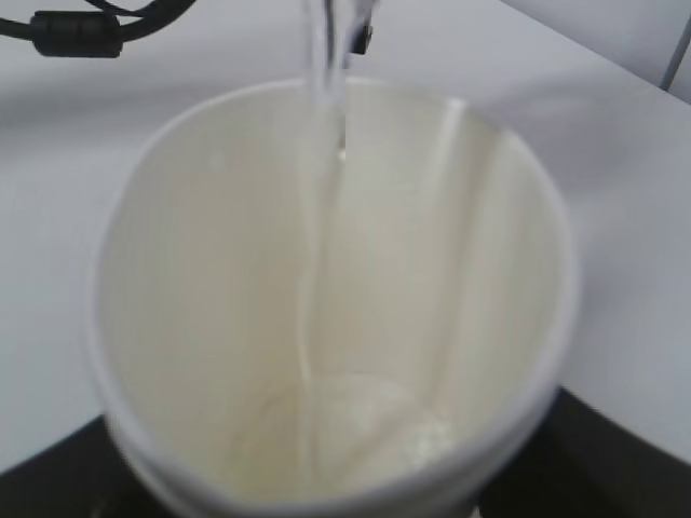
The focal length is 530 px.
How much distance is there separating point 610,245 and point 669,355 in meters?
0.062

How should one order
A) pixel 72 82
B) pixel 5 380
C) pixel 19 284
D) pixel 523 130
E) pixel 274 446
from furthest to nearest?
1. pixel 72 82
2. pixel 523 130
3. pixel 19 284
4. pixel 5 380
5. pixel 274 446

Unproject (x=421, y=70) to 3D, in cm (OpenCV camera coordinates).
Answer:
(5.4, -12.3, 38.7)

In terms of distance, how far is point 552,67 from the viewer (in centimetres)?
38.3

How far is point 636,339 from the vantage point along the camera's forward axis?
0.212 meters

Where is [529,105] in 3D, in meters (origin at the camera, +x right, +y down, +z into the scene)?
(0.118, -0.087, 0.347)

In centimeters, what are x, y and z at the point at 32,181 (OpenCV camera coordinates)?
(-17.6, -3.2, 29.9)

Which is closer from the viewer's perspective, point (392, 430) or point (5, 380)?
point (392, 430)

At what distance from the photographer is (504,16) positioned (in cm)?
45.2

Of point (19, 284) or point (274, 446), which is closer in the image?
point (274, 446)

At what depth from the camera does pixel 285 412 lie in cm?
17.6

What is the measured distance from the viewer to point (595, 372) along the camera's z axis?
0.201 meters

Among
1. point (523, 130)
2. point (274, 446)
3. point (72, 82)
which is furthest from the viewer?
point (72, 82)

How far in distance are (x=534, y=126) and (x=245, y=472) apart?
0.262 meters

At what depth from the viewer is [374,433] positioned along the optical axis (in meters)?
0.172

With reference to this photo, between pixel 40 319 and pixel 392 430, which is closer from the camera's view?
pixel 392 430

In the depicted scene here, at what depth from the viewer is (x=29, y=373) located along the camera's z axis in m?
0.207

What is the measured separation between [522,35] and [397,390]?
1.133ft

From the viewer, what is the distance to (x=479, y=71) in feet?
1.255

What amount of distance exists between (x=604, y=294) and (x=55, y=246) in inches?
10.03

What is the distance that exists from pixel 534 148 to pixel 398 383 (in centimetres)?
18.8

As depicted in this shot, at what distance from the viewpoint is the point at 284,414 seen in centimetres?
17.6

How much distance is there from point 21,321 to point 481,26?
1.278 ft
